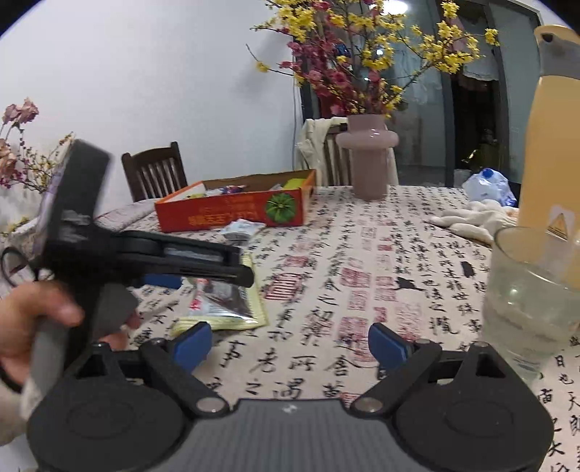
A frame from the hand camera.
**From the camera's point of view, is pixel x=318, y=147 or pixel x=435, y=360 farther away?**
pixel x=318, y=147

**depth check: pixel x=256, y=393 beyond pixel x=148, y=97?**
no

**So how far away from us is pixel x=123, y=194 in this picture?**
1.008 metres

**Along the viewing direction, how far away is pixel x=136, y=186?**
1.042 metres

**depth of pixel x=320, y=345**
0.216 metres

